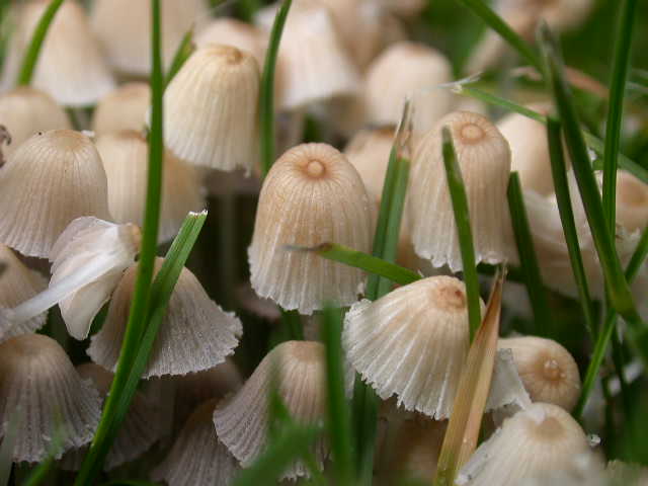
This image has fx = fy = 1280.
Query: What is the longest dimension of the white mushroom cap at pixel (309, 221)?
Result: 15 mm.
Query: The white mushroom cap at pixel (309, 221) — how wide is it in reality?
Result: 10 mm.
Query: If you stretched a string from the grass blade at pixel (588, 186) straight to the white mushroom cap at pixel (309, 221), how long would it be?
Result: 24 mm.
